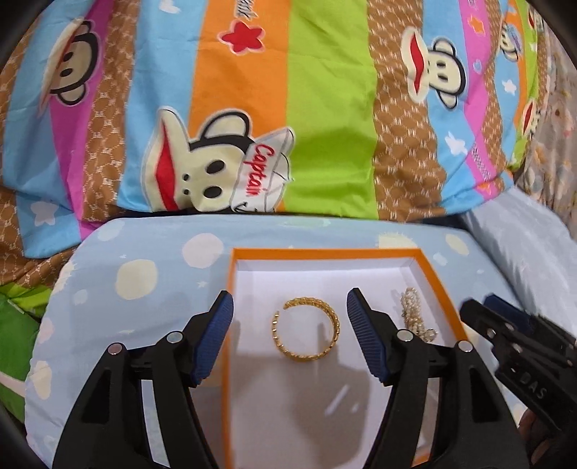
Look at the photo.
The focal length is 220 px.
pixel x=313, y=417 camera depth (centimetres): 12
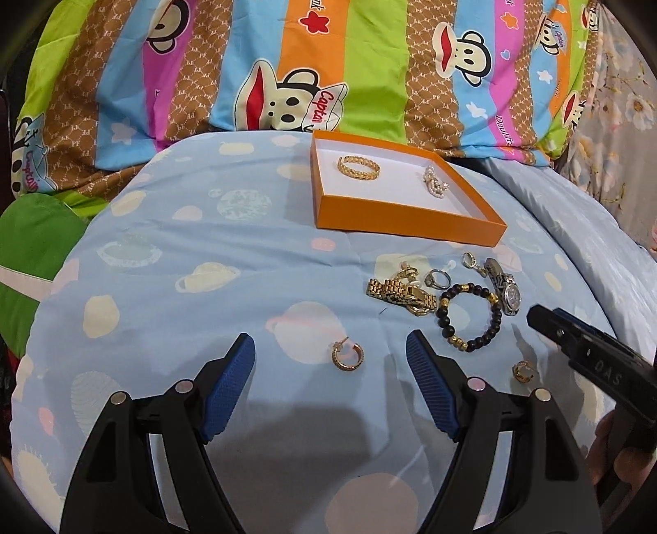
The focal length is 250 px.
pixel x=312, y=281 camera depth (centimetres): 17
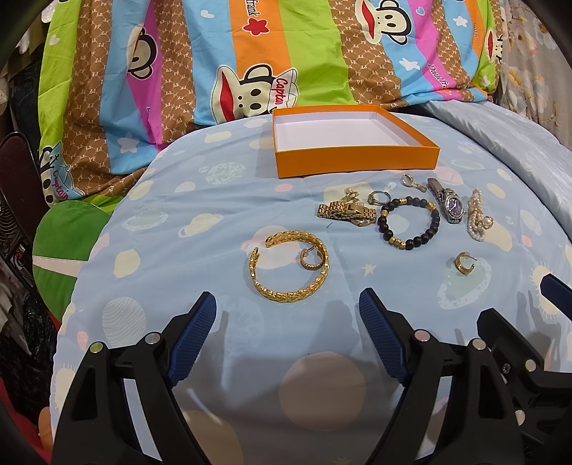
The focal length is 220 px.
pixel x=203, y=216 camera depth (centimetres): 21
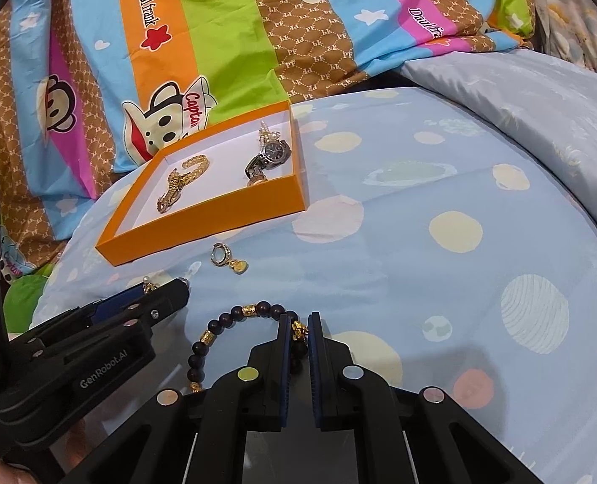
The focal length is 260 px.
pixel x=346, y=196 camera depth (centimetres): 19
